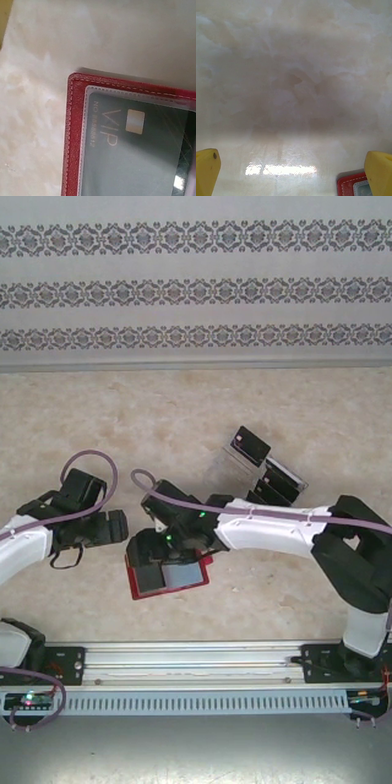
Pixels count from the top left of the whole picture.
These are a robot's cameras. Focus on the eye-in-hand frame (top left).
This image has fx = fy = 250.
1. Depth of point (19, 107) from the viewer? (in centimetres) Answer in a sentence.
From the viewpoint of this photo, point (19, 107) is 16.8 cm away.
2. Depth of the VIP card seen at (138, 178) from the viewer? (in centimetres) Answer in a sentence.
From the viewpoint of this photo, the VIP card seen at (138, 178) is 13.2 cm away.
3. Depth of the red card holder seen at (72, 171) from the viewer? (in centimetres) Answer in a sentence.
From the viewpoint of this photo, the red card holder seen at (72, 171) is 15.0 cm away.
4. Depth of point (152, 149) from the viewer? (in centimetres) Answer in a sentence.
From the viewpoint of this photo, point (152, 149) is 12.4 cm away.
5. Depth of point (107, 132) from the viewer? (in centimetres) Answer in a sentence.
From the viewpoint of this photo, point (107, 132) is 13.6 cm away.
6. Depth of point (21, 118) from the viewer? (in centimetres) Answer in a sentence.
From the viewpoint of this photo, point (21, 118) is 16.9 cm away.
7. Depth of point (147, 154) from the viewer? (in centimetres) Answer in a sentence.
In this image, the depth of point (147, 154) is roughly 12.6 cm.
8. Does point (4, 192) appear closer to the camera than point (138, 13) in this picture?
No.
